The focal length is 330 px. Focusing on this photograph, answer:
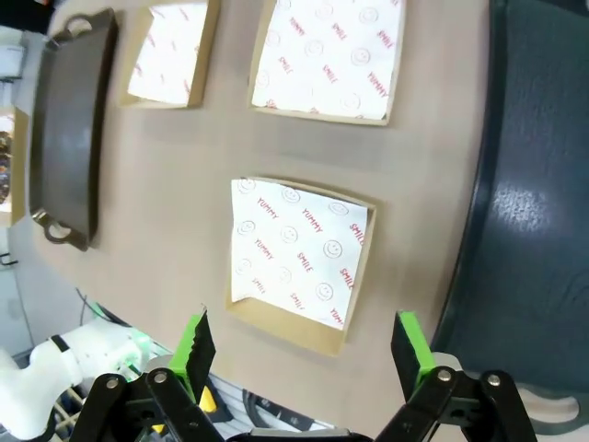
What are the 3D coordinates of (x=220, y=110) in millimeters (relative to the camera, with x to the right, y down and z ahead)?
(-83, -125, 332)

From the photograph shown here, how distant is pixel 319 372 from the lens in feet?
1.088

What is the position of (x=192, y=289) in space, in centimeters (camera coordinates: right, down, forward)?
(-12.9, 7.4, 38.9)

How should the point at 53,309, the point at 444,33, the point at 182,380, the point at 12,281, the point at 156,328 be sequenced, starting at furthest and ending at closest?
the point at 12,281 → the point at 53,309 → the point at 156,328 → the point at 444,33 → the point at 182,380

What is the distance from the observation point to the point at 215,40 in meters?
0.321

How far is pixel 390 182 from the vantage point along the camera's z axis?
0.275 m

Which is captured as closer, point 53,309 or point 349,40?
point 349,40

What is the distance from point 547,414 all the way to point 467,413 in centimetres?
26.9

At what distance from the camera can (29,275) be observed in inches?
97.44

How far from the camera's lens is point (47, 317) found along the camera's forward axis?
243.0 centimetres

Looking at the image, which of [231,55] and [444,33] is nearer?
[444,33]

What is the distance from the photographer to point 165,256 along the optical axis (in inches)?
15.77

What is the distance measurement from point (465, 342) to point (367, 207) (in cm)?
15.1

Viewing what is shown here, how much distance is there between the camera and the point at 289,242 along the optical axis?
1.049 ft

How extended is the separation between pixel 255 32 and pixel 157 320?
38.7 cm

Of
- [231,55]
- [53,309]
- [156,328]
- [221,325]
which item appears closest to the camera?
[231,55]

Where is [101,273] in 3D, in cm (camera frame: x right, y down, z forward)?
(-32.1, 7.2, 47.7)

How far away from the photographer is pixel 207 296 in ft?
1.245

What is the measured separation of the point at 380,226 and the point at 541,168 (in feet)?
0.488

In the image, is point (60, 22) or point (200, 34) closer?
point (200, 34)

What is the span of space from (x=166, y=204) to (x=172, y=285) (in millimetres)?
104

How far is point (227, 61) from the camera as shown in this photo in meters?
0.319

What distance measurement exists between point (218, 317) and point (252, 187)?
0.555 ft
